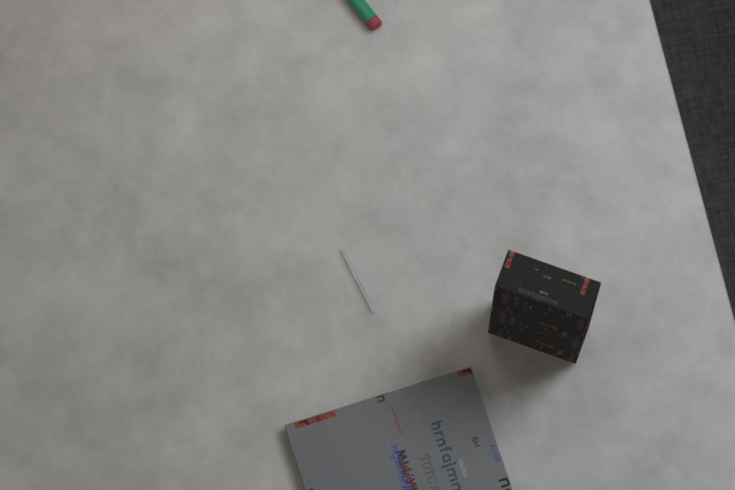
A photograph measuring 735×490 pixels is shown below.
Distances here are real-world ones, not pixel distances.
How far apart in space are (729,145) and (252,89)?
0.955 metres

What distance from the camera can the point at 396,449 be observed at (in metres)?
3.144

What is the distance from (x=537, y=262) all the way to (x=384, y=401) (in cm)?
24.7

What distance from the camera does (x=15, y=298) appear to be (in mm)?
3200

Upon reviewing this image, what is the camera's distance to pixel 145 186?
10.606ft

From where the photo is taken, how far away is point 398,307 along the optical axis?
319.7 centimetres

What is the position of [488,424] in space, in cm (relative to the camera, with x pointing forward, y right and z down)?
(315.1, 12.3, 18.2)

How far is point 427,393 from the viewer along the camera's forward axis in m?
3.159

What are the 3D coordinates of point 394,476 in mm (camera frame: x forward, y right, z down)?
(3136, 27, 233)

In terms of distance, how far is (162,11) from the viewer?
10.778 feet

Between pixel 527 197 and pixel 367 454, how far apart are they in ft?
1.053

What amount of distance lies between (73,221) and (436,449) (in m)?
0.446

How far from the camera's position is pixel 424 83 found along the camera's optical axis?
326.3 centimetres

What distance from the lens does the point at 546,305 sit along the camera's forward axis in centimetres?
300.9

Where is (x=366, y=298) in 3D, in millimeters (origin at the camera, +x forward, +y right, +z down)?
(3196, -1, 55)

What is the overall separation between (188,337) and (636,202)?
48.4 cm

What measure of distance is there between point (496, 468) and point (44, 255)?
0.516 meters

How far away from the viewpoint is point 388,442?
314.6 centimetres
